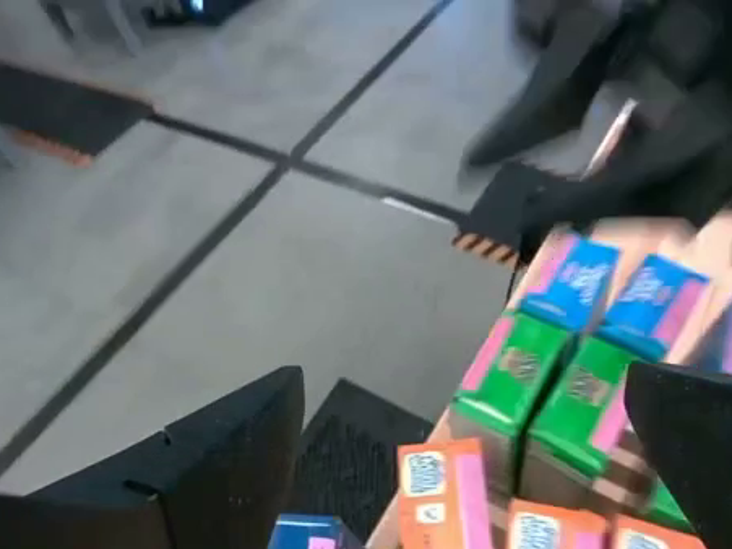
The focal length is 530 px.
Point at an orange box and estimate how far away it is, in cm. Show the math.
Position in the image: (445, 510)
Edges: (400, 516), (488, 511)
Apparent size = sqrt((488 - 400)^2 + (516 - 511)^2) = 88 px
Physical size ≈ 4.3 cm
Depth = focal length * physical size / apparent size = 530 * 4.3 / 88 = 25.9 cm
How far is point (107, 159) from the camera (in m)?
2.333
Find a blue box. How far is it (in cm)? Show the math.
Position in the image: (646, 317)
Edges: (624, 290), (682, 324)
Apparent size = sqrt((682 - 624)^2 + (324 - 290)^2) = 67 px
Physical size ≈ 3.8 cm
Depth = focal length * physical size / apparent size = 530 * 3.8 / 67 = 30.1 cm
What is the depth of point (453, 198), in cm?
198.7
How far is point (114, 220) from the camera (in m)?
2.092
